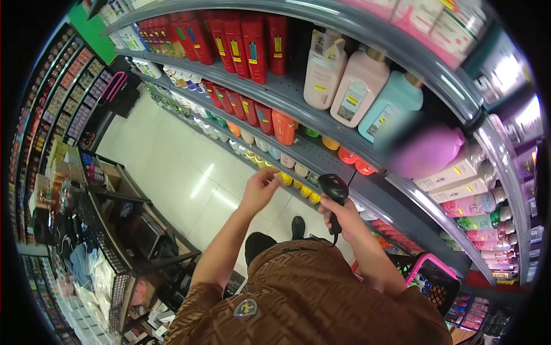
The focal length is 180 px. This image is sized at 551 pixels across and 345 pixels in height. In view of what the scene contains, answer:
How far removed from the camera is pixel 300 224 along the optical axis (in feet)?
4.591

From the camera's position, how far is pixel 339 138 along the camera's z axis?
0.405 m

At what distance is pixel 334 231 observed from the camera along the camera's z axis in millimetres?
437

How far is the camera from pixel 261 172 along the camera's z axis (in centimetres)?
47.3

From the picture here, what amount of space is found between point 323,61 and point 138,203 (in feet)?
5.750

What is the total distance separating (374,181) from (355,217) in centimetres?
38.9

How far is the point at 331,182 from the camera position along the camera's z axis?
41.9 cm

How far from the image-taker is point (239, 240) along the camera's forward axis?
1.371 feet

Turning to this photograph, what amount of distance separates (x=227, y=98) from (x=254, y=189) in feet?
1.415

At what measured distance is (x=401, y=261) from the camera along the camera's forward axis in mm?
686

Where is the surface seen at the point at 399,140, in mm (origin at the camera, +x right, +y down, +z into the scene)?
(270, -94, 318)

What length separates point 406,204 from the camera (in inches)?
25.72

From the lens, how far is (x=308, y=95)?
1.206 ft

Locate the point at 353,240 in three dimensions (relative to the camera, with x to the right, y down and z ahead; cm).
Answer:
(17.8, 13.7, 37.7)

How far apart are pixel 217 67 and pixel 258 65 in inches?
7.15

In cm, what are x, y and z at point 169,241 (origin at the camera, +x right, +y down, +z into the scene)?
(-92.2, 49.7, 122.5)
